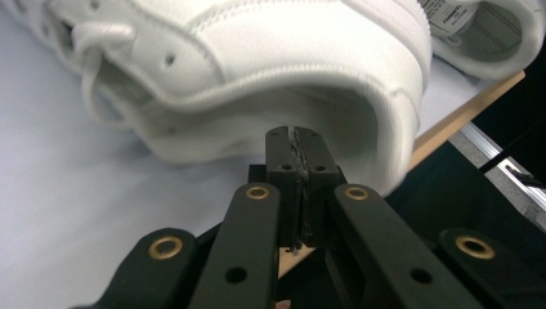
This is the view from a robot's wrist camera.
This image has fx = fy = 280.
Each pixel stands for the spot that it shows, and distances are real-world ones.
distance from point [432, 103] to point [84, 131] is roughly 275 millimeters
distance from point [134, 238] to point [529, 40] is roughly 355 millimeters
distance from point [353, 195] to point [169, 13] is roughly 77 millimeters
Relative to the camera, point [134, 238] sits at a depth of 125 millimeters.
